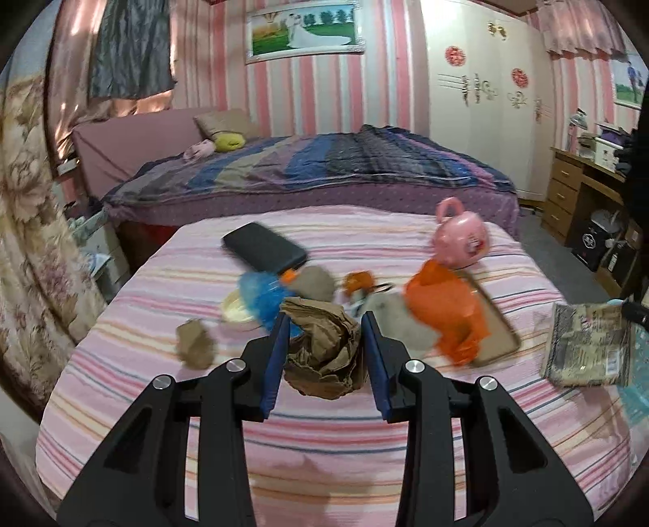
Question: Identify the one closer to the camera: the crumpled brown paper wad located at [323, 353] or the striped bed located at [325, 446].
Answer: the crumpled brown paper wad

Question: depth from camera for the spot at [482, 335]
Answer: about 19.4 cm

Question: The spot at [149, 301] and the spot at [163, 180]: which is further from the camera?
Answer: the spot at [163, 180]

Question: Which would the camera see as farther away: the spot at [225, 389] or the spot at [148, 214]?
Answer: the spot at [148, 214]

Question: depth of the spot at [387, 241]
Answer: about 39.8 cm

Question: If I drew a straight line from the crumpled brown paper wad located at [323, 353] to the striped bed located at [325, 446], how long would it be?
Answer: about 11.6 cm

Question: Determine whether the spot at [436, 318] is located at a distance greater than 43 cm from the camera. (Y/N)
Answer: N

